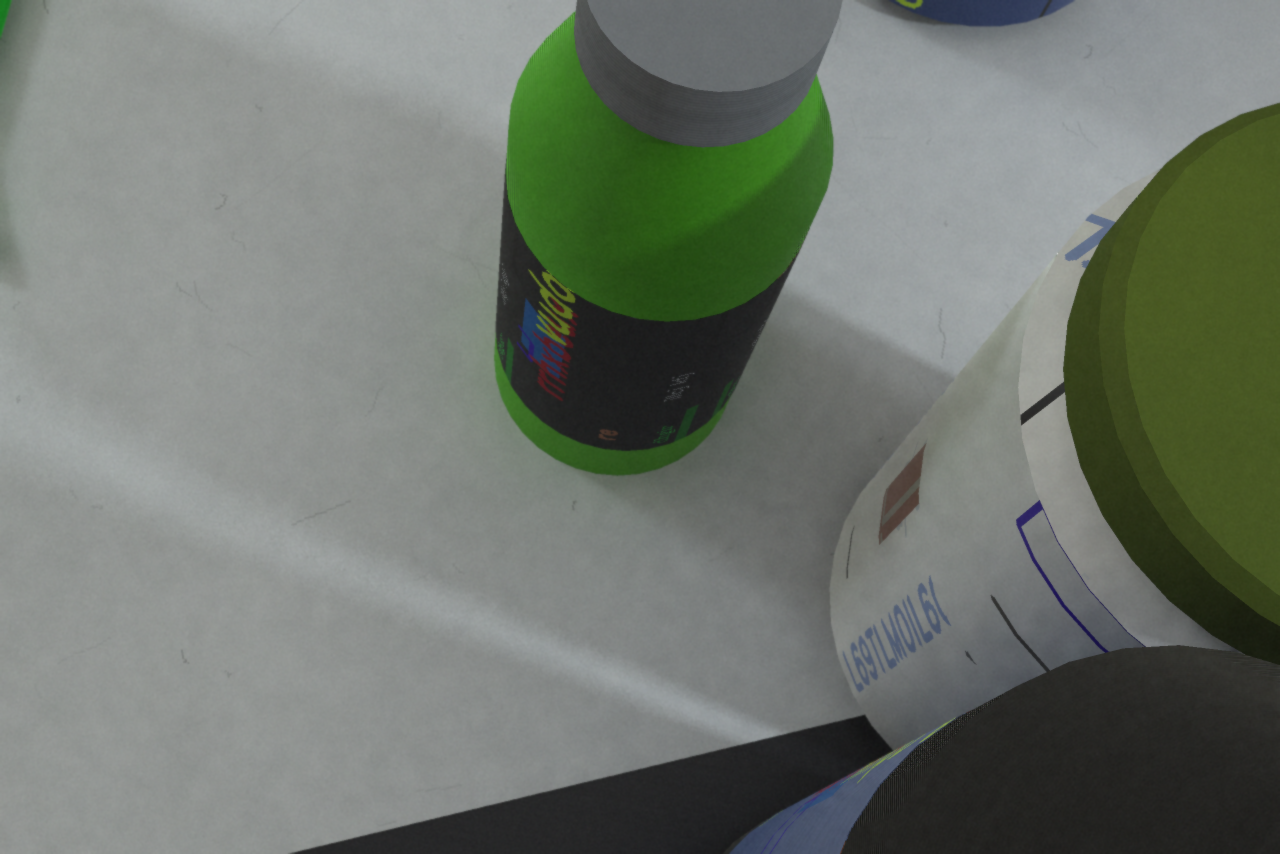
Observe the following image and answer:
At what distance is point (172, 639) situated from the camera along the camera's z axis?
0.930ft

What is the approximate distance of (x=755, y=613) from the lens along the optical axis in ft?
0.97

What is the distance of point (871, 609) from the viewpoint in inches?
10.38

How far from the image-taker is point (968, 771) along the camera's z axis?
0.479 feet

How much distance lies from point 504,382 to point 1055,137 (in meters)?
0.12

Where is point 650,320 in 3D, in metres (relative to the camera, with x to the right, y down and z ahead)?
(0.001, -0.015, 0.231)

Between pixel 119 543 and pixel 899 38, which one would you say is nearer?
pixel 119 543

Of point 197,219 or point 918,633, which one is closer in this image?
point 918,633

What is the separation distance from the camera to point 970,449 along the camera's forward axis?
0.21 metres

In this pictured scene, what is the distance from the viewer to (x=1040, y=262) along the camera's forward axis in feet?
1.06

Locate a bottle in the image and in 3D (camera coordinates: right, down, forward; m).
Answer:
(654, 217), at (0.002, -0.026, 0.210)

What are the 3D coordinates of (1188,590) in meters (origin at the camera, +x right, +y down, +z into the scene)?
(0.057, 0.017, 0.176)

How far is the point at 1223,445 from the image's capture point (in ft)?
0.57

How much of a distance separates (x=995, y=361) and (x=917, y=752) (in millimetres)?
61

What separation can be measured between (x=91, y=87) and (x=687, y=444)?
13.1 cm

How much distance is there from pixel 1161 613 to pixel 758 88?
73 millimetres

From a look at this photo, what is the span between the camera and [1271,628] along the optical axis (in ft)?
0.56
